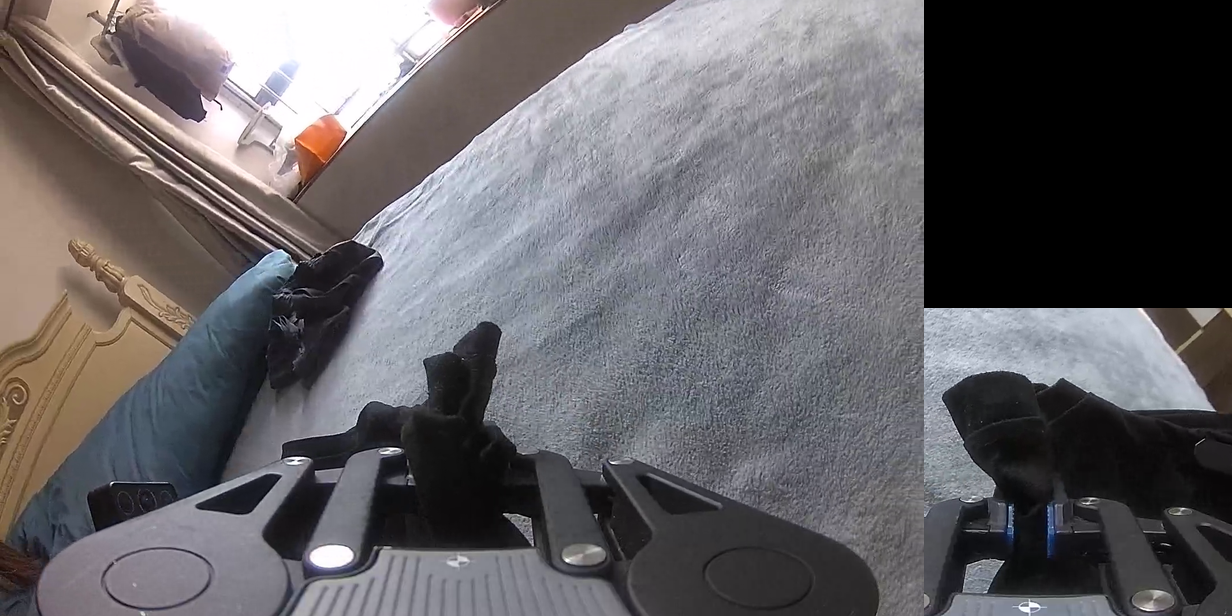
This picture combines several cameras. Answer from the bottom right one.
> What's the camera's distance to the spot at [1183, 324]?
I'd estimate 136.7 cm.
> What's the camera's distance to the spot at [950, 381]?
I'd estimate 23.5 cm.
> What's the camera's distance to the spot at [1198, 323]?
I'd estimate 132.0 cm.
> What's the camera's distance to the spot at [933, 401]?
I'd estimate 21.5 cm.
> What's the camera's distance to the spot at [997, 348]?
I'd estimate 30.3 cm.
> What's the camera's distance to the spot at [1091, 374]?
I'd estimate 42.0 cm.
